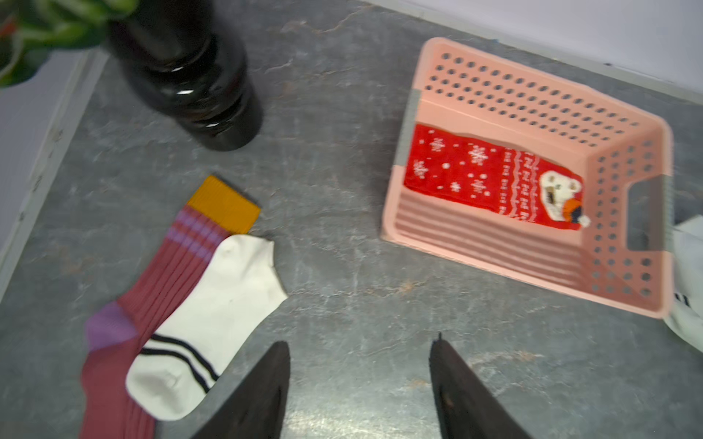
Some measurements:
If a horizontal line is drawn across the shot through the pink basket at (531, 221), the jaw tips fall below it.
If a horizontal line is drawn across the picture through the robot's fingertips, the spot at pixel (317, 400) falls below it.
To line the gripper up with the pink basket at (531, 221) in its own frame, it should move 219 millimeters right and 56 millimeters down.
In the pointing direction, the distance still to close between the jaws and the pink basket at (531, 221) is 207 millimeters.
